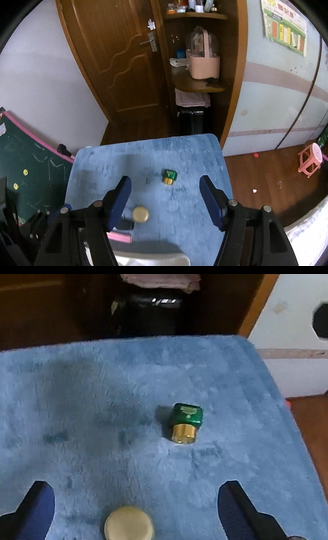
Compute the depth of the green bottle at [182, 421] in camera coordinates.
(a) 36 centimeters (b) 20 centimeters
a
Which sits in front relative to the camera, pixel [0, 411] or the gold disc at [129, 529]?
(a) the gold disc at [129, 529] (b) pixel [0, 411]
a
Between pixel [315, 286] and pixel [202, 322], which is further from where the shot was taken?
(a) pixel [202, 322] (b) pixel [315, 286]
a
